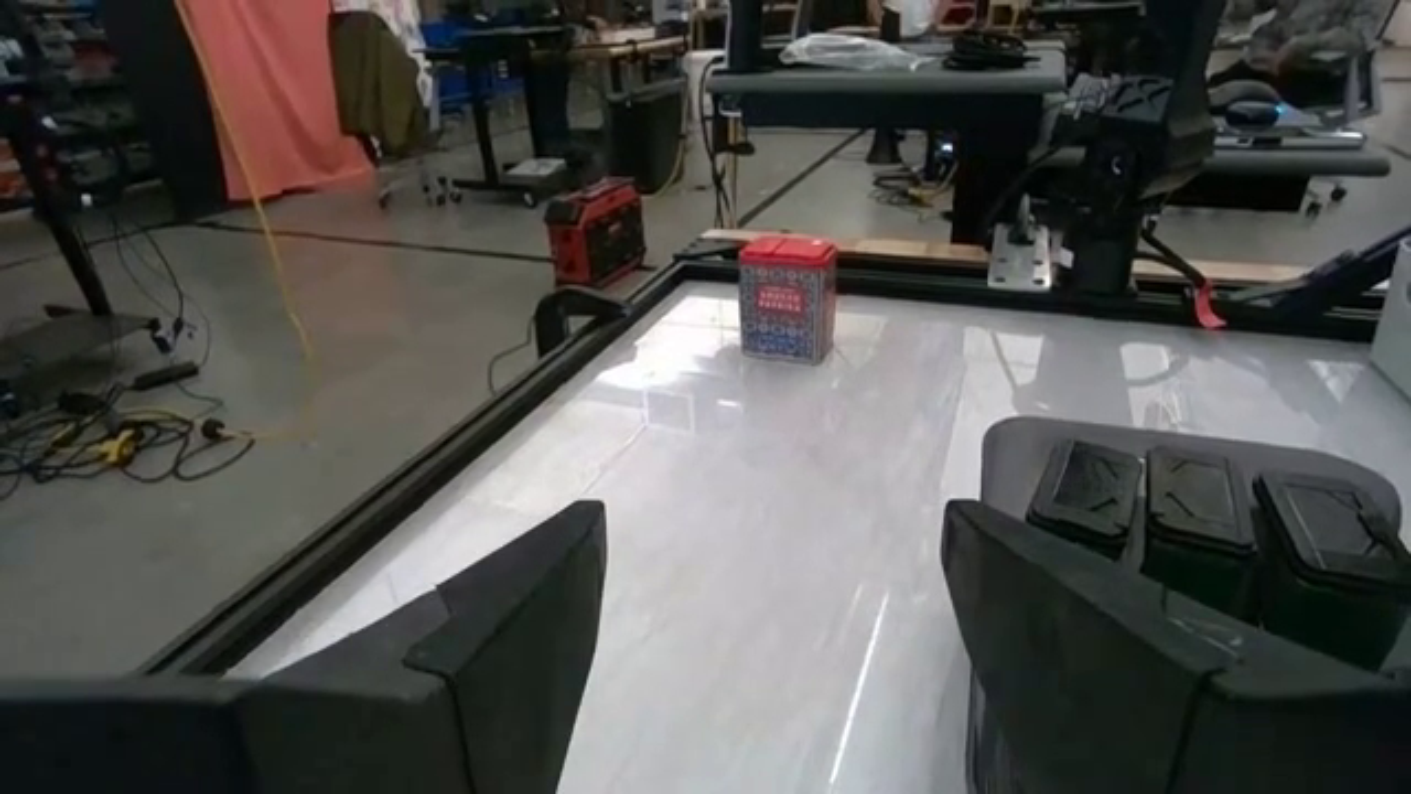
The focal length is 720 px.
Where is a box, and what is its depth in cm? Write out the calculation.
Pixel: (785, 263)
Endpoints: (784, 357), (788, 236)
Size in the image = sqrt((788 - 784)**2 + (357 - 236)**2) = 121 px
Physical size ~ 8.9 cm
Distance from the camera = focal length * physical size / size in the image = 720 * 8.9 / 121 = 53.0 cm
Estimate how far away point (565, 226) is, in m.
2.899
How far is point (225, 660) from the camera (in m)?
0.310
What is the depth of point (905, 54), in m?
0.987
